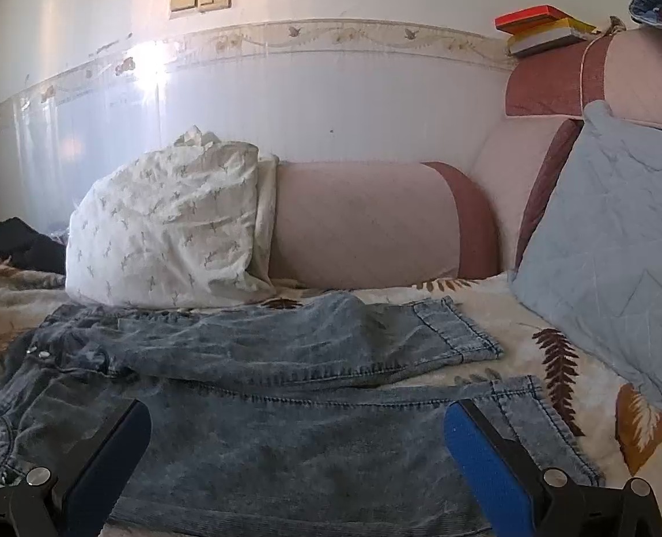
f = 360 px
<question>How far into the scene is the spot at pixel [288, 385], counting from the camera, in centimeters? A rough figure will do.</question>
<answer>I'd estimate 32 centimeters.</answer>
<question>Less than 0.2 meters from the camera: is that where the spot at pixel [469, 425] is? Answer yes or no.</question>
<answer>Yes</answer>
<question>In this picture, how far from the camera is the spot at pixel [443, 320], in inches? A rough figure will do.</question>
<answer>It's roughly 18 inches from the lens.</answer>
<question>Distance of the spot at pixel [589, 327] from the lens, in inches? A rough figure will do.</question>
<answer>Approximately 15 inches.</answer>
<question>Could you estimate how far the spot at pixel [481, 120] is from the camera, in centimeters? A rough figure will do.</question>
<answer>It's 83 centimeters away.</answer>
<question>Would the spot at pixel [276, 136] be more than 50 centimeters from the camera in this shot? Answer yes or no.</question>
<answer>Yes</answer>
